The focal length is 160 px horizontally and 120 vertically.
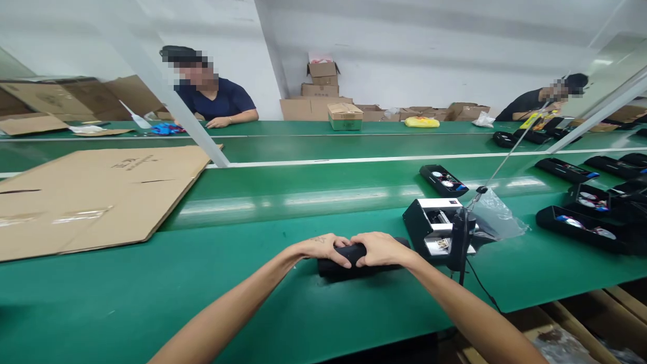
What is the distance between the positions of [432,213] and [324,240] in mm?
324

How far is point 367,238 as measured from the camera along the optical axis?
1.113ft

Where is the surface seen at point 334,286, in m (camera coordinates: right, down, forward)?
(0.029, 0.344, 0.404)

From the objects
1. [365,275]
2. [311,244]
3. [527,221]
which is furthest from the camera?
[527,221]

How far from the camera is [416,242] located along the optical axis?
0.421 metres

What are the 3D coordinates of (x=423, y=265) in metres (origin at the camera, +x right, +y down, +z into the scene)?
(0.182, 0.204, 0.268)

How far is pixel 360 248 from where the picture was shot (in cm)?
36.5

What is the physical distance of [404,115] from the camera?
252.2 cm

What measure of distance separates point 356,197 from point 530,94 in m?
2.560

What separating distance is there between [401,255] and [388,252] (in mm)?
24

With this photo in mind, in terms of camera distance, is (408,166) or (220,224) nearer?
(220,224)

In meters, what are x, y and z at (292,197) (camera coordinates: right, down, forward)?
(-0.115, 0.081, 0.675)

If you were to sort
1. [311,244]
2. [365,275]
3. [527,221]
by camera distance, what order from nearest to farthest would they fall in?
[311,244]
[365,275]
[527,221]

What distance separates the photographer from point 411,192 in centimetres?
63.4

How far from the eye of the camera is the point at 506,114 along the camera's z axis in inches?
59.69

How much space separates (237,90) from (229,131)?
16.16 inches

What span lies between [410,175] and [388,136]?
58.8 cm

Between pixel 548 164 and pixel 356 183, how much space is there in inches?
43.83

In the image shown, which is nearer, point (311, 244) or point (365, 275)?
point (311, 244)

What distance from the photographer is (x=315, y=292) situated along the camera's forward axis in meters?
0.410

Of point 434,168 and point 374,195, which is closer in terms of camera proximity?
point 374,195

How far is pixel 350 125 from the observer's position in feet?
3.807

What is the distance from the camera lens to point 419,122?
1235 mm
